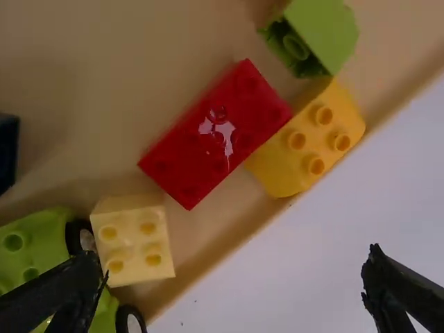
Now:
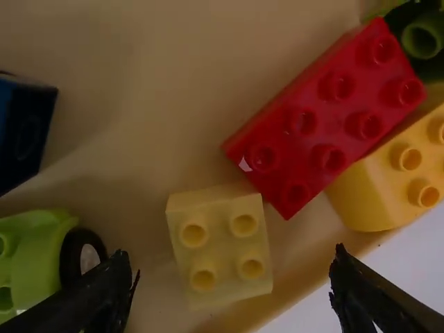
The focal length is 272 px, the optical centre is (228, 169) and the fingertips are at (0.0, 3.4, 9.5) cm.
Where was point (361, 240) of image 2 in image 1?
[278, 203]
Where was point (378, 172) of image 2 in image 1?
[279, 149]
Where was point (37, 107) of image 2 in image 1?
[4, 138]
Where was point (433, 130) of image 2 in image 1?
[312, 116]
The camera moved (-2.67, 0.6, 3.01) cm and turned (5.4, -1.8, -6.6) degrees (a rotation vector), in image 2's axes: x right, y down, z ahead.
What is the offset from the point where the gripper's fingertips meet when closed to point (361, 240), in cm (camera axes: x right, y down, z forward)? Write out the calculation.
Same point in image 1: (278, 203)
Lens distortion: small
Corrected for the turn = (278, 203) rotated by (-5.4, 1.8, 6.6) degrees = (282, 236)
Parallax in x = 282 - 361 = -79 px
Pixels from centre = 282 - 228 = 54 px
Depth = (focal length · move right - pixels from centre · move ahead) / parallax = (272 · (-2.67) - 54 · 3.01) / (-79) = (-726.24 - 162.54) / (-79) = -888.78 / (-79) = 11.3 cm
Right of the camera = (x - centre x) · depth / focal length = (361 - 228) · 11.3 / 272 = 5.5 cm
Down from the camera = (y - centre y) · depth / focal length = (240 - 169) · 11.3 / 272 = 2.9 cm
Offset = (right, down, depth) - fingertips = (5.5, 2.9, 11.3) - (0.0, 3.4, 9.5) = (5.5, -0.5, 1.8) cm
Between the fingers? no
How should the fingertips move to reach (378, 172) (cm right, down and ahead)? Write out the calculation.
Same point in image 1: (279, 149)
Lens distortion: small
Corrected for the turn = (279, 149) rotated by (-5.4, 1.8, 6.6) degrees = (288, 181)
Parallax in x = 288 - 378 = -90 px
Pixels from centre = 288 - 228 = 60 px
Depth = (focal length · move right - pixels from centre · move ahead) / parallax = (272 · (-2.67) - 60 · 3.01) / (-90) = (-726.24 - 180.6) / (-90) = -906.84 / (-90) = 10.1 cm
Right of the camera = (x - centre x) · depth / focal length = (378 - 228) · 10.1 / 272 = 5.6 cm
Down from the camera = (y - centre y) · depth / focal length = (172 - 169) · 10.1 / 272 = 0.1 cm
Offset = (right, down, depth) - fingertips = (5.6, 0.1, 10.1) - (0.0, 3.4, 9.5) = (5.6, -3.3, 0.6) cm
Between the fingers? no
